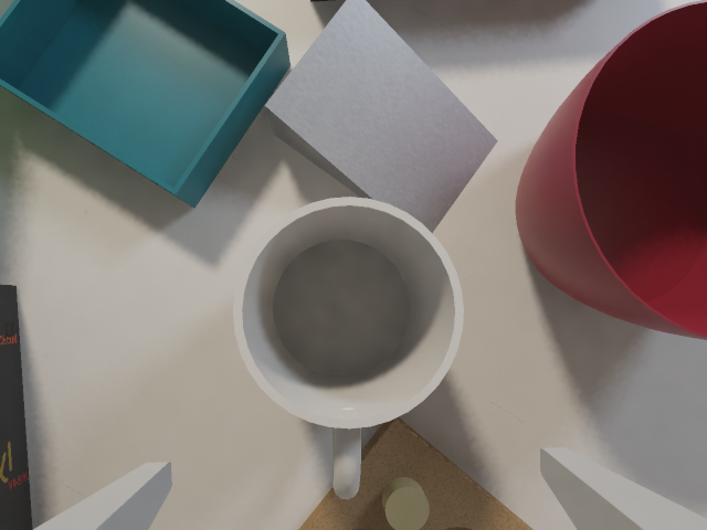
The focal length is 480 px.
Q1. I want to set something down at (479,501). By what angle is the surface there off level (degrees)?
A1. 0°.

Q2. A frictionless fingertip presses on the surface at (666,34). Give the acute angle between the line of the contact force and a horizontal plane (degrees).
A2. 4°.

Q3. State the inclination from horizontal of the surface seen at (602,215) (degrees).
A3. 0°.

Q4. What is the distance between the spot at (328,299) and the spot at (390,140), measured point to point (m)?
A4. 0.09 metres.

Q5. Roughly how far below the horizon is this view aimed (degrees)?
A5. 85°.

